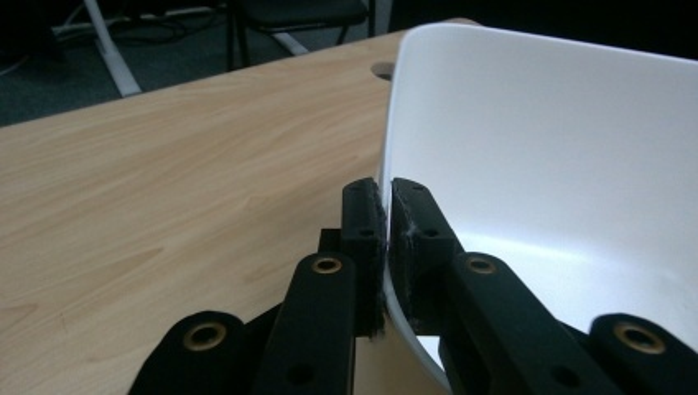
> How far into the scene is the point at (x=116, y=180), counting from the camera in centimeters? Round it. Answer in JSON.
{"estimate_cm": 28}
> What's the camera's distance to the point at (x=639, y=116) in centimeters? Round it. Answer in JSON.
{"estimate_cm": 22}
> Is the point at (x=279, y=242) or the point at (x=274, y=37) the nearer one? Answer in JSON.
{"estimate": "point at (x=279, y=242)"}
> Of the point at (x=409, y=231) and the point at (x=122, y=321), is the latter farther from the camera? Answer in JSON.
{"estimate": true}
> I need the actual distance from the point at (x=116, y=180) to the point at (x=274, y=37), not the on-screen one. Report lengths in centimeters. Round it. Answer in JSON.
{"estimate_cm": 164}
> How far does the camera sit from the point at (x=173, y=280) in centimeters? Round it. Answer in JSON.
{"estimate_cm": 23}
